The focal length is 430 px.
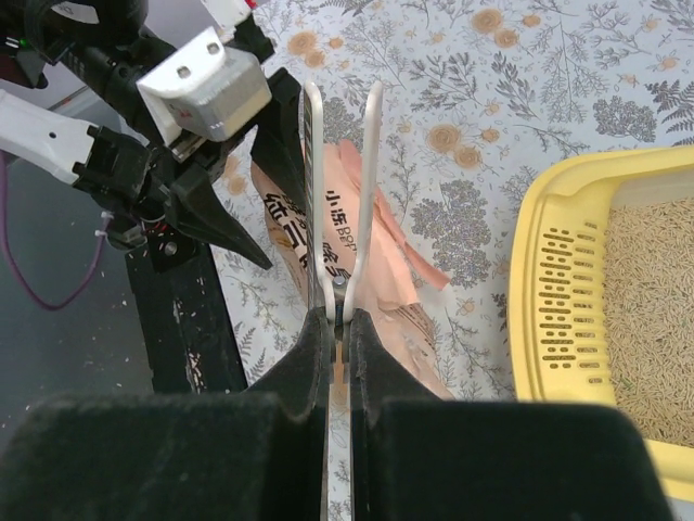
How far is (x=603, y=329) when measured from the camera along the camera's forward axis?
1.156ft

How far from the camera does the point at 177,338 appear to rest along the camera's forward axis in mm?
548

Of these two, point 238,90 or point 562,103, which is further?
point 562,103

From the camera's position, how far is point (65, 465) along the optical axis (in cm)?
3.2

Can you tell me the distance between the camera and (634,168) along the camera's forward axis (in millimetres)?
352

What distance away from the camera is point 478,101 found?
53.1cm

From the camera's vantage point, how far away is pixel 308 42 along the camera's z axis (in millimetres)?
636

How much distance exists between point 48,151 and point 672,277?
0.64m

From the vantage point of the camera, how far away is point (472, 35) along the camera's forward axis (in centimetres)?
56.2

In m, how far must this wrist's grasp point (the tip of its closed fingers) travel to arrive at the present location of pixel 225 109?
0.12

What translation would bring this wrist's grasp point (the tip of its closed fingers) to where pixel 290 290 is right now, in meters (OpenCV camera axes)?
(-0.069, 0.012, 0.377)

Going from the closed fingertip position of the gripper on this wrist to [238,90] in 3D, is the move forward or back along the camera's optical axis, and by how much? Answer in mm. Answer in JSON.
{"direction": "forward", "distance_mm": 57}

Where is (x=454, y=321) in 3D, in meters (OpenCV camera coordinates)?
(0.116, 0.061, 0.461)

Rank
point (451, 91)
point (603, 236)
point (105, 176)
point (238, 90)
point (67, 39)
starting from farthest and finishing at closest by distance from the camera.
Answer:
point (451, 91) > point (105, 176) > point (603, 236) > point (67, 39) > point (238, 90)

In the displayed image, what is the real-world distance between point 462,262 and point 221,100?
343 millimetres

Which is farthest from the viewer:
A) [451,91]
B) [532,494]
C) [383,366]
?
[451,91]

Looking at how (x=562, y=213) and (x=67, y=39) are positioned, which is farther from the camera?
(x=562, y=213)

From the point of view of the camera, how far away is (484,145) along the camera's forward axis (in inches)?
20.14

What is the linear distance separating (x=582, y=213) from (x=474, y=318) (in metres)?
0.15

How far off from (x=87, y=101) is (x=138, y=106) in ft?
1.97

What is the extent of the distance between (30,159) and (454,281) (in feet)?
1.58

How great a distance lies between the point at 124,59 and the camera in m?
0.26

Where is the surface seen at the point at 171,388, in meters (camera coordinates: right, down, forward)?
(-0.219, 0.153, 0.529)

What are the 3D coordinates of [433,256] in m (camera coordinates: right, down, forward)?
(0.098, -0.010, 0.488)

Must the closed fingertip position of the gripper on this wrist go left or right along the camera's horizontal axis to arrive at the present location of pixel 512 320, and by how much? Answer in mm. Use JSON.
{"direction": "right", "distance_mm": 144}

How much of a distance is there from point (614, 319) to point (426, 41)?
425mm

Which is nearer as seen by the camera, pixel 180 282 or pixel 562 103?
pixel 562 103
